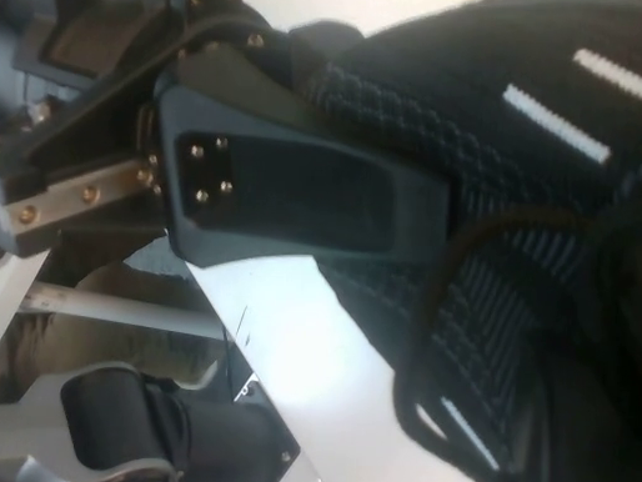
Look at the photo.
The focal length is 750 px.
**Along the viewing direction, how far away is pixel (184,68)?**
0.18 metres

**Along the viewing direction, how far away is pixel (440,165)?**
0.15 metres

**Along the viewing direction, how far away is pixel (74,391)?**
0.49 metres

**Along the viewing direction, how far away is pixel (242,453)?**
0.54 metres

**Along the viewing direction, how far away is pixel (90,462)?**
0.47 metres

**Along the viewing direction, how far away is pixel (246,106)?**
0.17 metres

